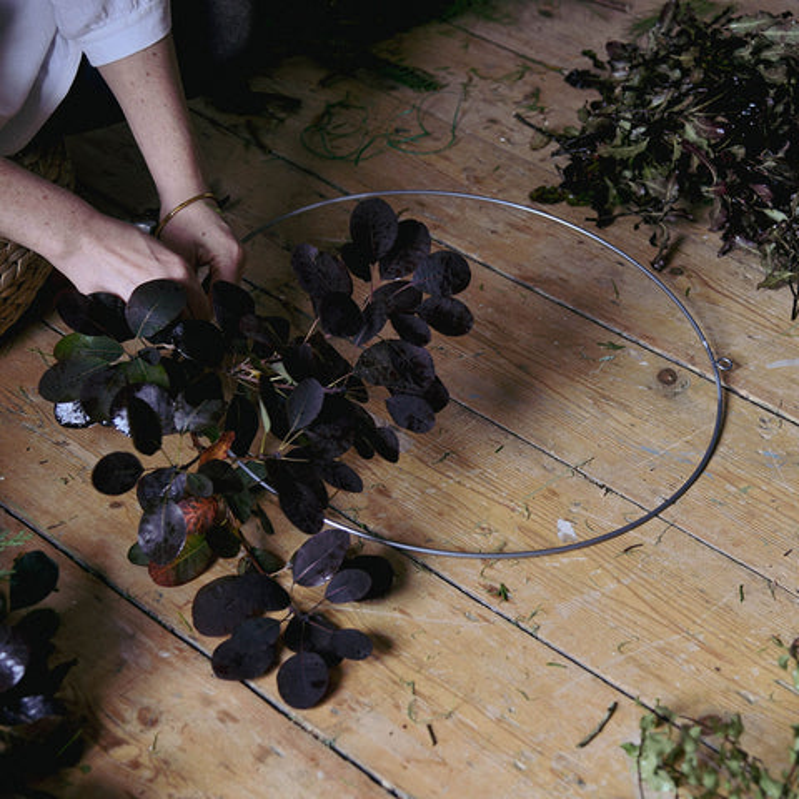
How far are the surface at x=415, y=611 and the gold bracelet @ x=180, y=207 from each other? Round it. That's roughly 38 centimeters.
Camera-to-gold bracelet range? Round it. I'd say 113 centimeters.
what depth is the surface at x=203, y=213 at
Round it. Approximately 114 centimeters.
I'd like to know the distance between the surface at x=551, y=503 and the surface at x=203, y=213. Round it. Roughly 38 centimeters in a straight line.
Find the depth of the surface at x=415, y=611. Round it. About 110 centimeters from the camera.
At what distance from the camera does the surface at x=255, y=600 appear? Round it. Around 105 centimeters.
